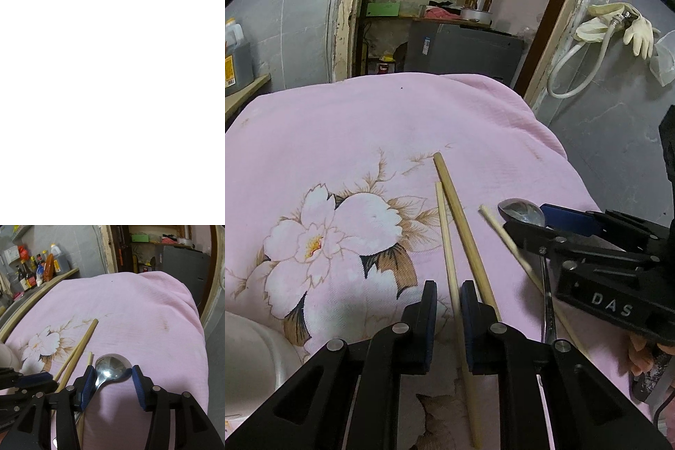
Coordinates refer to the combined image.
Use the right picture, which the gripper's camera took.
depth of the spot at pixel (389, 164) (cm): 16.6
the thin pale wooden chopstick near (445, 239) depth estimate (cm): 14.2
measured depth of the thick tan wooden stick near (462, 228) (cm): 14.7
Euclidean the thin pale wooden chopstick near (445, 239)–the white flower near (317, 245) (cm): 8.5
